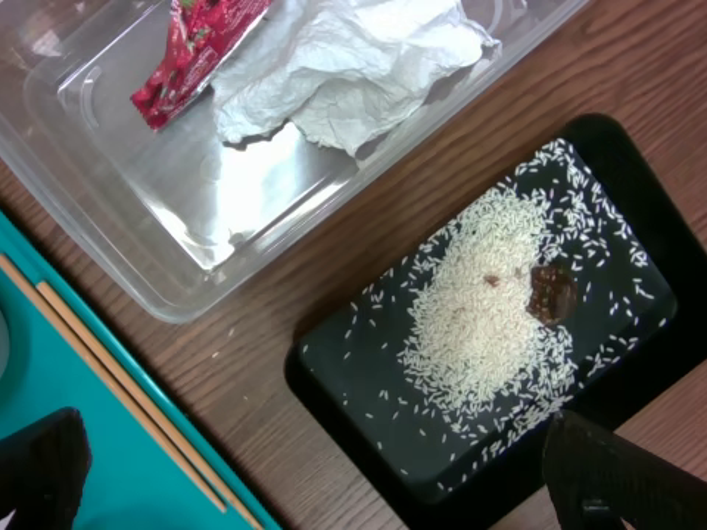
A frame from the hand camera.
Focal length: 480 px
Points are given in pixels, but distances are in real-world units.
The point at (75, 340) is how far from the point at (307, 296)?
Approx. 16.3 cm
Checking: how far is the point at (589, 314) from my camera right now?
Approx. 37.2 cm
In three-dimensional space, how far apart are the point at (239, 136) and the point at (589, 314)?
Approx. 28.5 cm
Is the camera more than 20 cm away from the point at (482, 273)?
Yes
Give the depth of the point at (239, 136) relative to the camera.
Approx. 29.3 cm
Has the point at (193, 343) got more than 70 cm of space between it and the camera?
No
